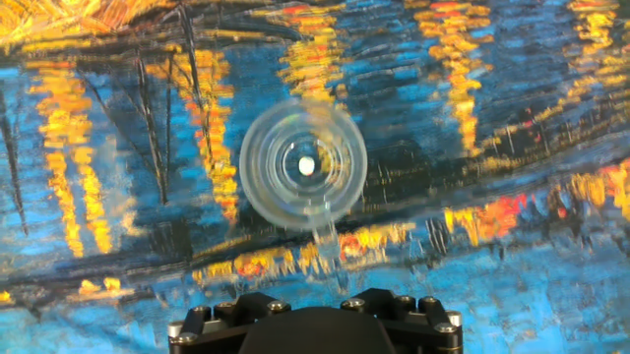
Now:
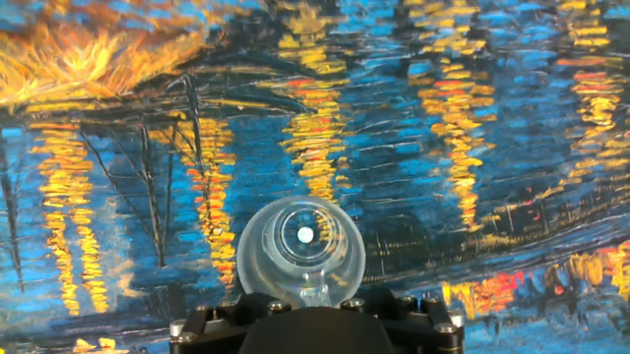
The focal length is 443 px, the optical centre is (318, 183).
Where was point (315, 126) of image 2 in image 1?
[312, 54]
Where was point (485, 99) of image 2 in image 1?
[482, 20]
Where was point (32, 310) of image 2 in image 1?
[37, 253]
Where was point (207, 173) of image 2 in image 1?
[205, 107]
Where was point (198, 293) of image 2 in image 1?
[202, 229]
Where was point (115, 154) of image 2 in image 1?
[113, 91]
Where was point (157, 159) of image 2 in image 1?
[155, 94]
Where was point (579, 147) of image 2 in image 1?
[577, 65]
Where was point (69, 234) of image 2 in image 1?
[70, 174]
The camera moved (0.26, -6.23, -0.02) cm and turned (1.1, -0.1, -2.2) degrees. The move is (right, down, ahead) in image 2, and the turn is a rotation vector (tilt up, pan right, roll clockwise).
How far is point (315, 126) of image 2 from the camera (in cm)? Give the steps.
In image 1: (312, 54)
Lens distortion: small
Corrected for the turn = (312, 54) rotated by (-1.1, 0.1, 2.2) degrees = (318, 63)
Parallax in y = 63 - 126 = -63 px
Pixels from centre = 63 - 183 = -120 px
Depth = (focal length · move down - pixels from centre · move ahead) / parallax = (443 · (-6.23) - (-120) · (-0.02)) / (-63) = (-2759.89 - 2.4) / (-63) = -2762.29 / (-63) = 43.8 cm
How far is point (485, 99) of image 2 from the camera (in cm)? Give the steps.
In image 1: (482, 20)
Lens distortion: small
Corrected for the turn = (482, 20) rotated by (-1.1, 0.1, 2.2) degrees = (488, 36)
Parallax in y = 36 - 99 = -63 px
Pixels from centre = 36 - 183 = -147 px
Depth = (focal length · move down - pixels from centre · move ahead) / parallax = (443 · (-6.23) - (-147) · (-0.02)) / (-63) = (-2759.89 - 2.94) / (-63) = -2762.83 / (-63) = 43.9 cm
